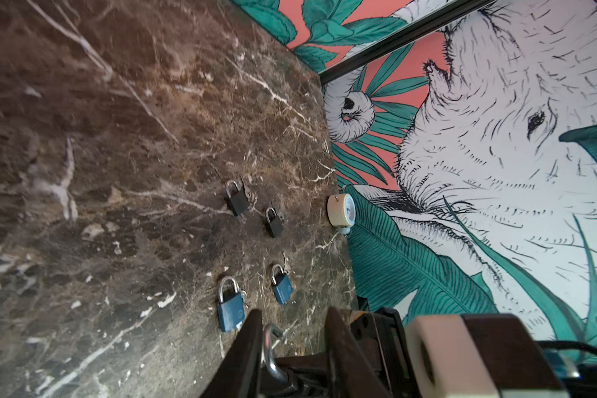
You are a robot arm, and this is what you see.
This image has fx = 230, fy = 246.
Q: Going to the big blue padlock at [231, 311] and then back again, does the gripper move leftward first, in the camera's view?
(A) no (B) yes
A: (B) yes
Q: If you crop this photo a little at a time from the top edge, which of the big black padlock at [237, 201] or the small blue padlock at [282, 287] gets cut off first?
(A) the big black padlock (B) the small blue padlock
A: (A) the big black padlock
Q: Taking image rows numbered from the bottom, is the row of the big blue padlock at [231, 311] minus the row of the small black padlock at [273, 223] negative or positive?
(A) negative (B) positive
A: (A) negative
Q: From the camera's view, which side of the gripper, right or left, is opposite the side the big blue padlock at [231, 311] is on?
(A) right (B) left
A: (A) right
